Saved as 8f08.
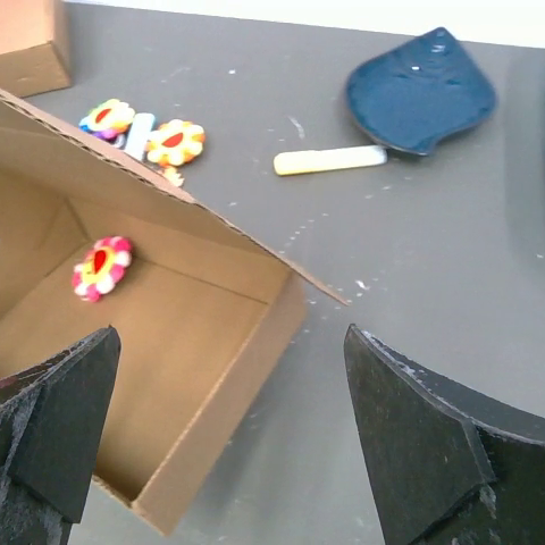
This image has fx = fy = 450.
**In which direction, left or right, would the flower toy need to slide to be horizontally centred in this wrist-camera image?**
right

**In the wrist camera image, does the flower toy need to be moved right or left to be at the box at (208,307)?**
right

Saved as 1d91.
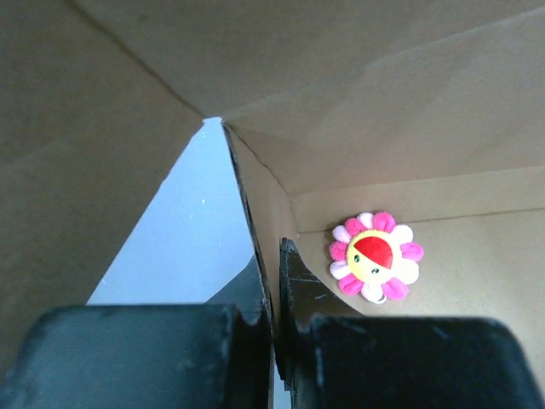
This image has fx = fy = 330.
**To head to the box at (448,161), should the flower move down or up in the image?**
up

